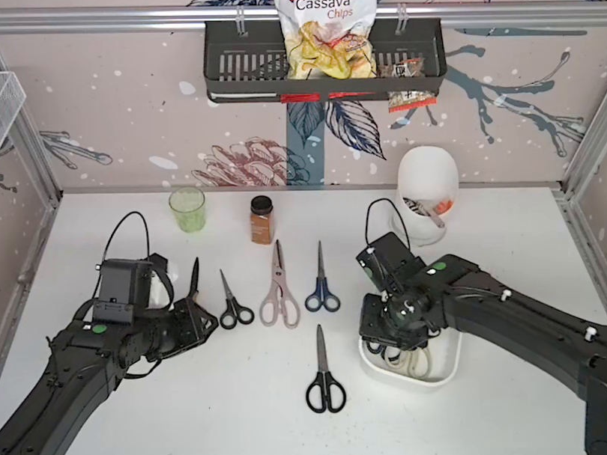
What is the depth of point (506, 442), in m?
0.867
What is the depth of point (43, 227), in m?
1.230
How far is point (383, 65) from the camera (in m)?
0.950
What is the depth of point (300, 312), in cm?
102.5
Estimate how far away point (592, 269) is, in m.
1.115
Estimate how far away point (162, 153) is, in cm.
121.6
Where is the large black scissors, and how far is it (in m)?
(325, 394), 0.915 m
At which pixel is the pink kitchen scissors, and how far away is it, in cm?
(281, 303), 103.8 cm
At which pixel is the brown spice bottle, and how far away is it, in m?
(261, 230), 1.100 m
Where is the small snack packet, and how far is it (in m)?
(399, 99), 0.914 m
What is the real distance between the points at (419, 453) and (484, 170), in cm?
67.2
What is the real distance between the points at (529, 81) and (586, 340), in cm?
75.7
